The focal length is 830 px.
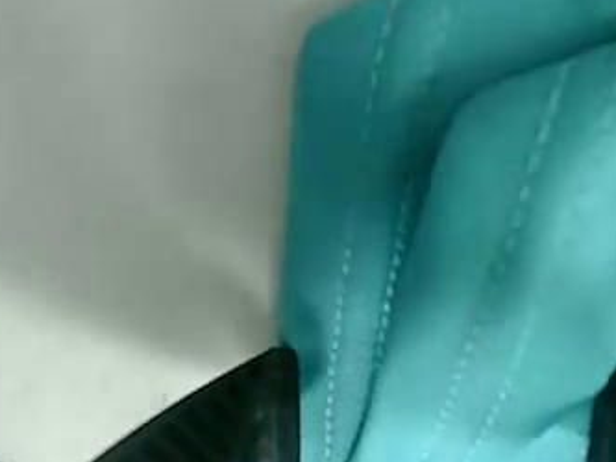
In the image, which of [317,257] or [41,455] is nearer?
[317,257]

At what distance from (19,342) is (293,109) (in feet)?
0.183

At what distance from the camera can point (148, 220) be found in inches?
4.34

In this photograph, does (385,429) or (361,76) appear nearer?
(361,76)

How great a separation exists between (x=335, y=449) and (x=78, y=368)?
0.131 ft

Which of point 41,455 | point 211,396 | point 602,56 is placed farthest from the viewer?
point 41,455

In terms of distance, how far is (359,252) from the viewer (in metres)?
0.108

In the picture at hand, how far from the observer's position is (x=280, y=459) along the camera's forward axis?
117 mm

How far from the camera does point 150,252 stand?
11.2cm

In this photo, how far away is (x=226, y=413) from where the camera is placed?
11.0 centimetres

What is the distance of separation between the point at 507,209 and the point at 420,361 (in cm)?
2.6

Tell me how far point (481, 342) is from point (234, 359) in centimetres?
3.5

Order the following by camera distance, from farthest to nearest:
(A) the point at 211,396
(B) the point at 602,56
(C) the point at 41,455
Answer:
(C) the point at 41,455, (A) the point at 211,396, (B) the point at 602,56

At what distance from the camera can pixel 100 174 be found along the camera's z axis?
4.26 inches

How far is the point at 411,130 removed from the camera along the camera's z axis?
100 millimetres

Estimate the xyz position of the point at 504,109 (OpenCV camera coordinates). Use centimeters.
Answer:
(2.3, -1.4, 9.6)

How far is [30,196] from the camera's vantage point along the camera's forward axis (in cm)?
11.1

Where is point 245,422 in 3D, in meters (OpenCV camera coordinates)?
(-0.008, 0.025, 0.110)

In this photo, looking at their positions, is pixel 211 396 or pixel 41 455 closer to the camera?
pixel 211 396

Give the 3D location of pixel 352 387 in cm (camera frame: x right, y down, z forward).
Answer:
(0.6, 2.2, 11.8)

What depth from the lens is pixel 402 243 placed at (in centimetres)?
10.7

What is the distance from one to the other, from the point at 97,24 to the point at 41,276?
0.037m

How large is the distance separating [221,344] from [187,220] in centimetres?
2.0
